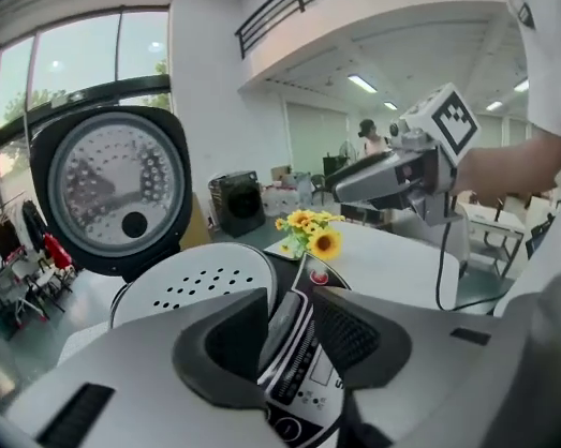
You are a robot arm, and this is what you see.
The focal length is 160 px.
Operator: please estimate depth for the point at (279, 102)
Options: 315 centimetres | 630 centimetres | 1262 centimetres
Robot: 315 centimetres
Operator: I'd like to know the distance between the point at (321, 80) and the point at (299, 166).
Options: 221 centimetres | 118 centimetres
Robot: 221 centimetres
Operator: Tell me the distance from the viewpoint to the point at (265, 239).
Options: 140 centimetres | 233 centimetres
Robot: 233 centimetres
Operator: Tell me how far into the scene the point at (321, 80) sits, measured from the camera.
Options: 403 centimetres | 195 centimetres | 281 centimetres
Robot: 281 centimetres
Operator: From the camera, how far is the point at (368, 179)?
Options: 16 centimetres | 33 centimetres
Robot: 16 centimetres
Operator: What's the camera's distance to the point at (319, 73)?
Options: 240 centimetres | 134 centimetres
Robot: 240 centimetres
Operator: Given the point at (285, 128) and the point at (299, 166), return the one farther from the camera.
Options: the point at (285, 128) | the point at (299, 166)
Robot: the point at (299, 166)
